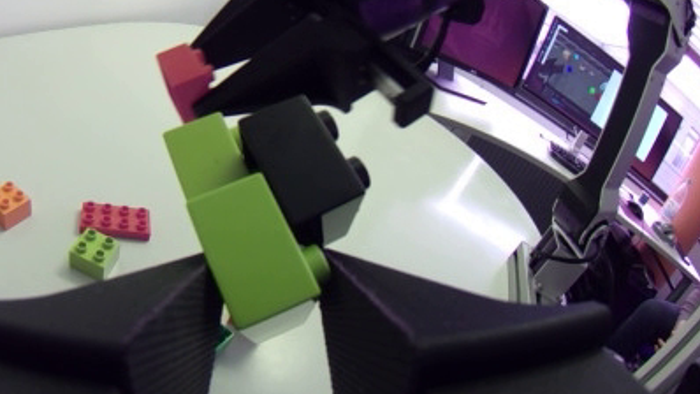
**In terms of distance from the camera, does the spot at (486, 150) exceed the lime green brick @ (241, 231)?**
yes

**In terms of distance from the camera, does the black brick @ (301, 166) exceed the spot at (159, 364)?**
yes

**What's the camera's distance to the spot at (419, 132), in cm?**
88.6cm

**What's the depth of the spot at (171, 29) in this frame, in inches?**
30.5in

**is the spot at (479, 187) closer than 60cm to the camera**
no

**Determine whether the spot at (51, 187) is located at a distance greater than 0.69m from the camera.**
no

